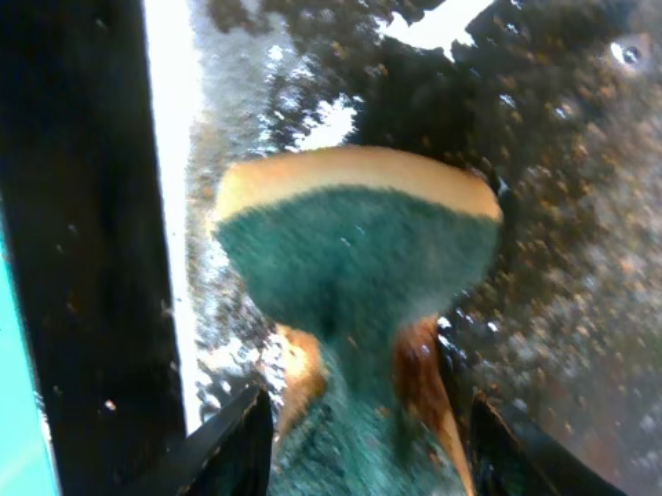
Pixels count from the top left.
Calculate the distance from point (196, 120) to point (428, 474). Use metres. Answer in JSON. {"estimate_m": 0.096}
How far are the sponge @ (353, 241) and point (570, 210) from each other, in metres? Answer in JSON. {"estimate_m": 0.057}
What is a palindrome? A palindrome is a word or phrase that reads the same forwards and backwards.
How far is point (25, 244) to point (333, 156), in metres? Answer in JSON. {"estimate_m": 0.058}
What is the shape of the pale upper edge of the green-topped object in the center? A gently curved arc
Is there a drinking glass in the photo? No, there is no drinking glass in view.
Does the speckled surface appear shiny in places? Yes, it does
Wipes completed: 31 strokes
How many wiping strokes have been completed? 31 strokes
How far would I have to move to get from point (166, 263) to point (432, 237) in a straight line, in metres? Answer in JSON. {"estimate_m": 0.075}
